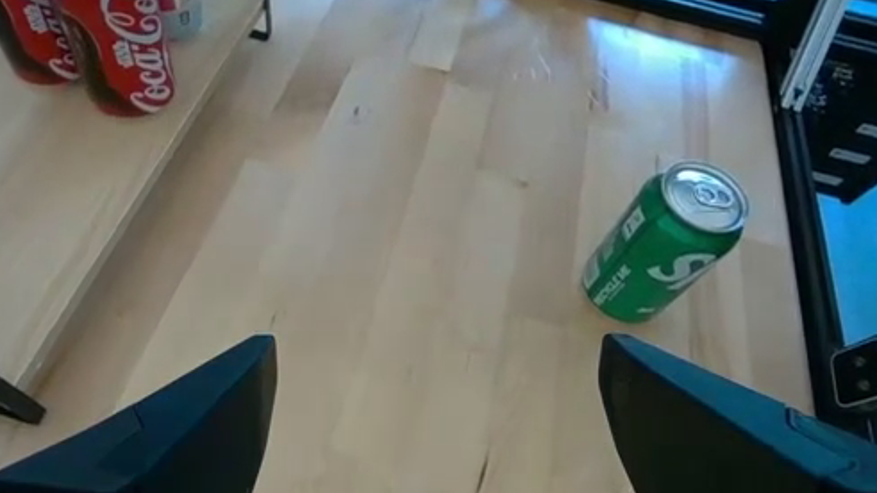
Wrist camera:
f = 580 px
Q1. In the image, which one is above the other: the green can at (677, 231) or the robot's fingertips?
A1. the green can at (677, 231)

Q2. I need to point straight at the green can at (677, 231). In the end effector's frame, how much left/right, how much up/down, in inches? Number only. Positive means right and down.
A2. (6.7, 1.9)

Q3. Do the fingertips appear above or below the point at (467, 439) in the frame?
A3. above

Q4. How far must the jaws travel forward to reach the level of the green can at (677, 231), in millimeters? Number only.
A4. 235

